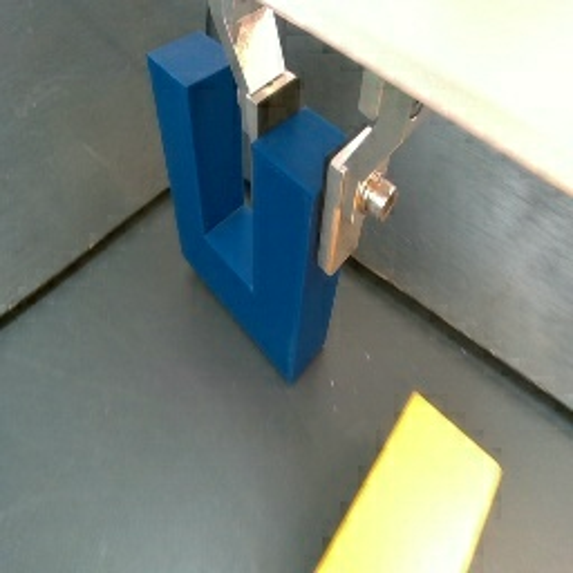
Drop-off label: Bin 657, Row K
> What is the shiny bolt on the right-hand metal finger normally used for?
Fastening parts together
> Am I right that the point at [343, 162] is closer to the camera than the point at [354, 104], or not? Reply YES or NO.
YES
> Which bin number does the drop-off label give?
The label gives bin 657.
> Give the depth of the point at [515, 334] relative to the camera.
18.9 centimetres
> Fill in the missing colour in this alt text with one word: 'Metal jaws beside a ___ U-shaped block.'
Blue
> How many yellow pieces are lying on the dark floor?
There is one yellow piece.
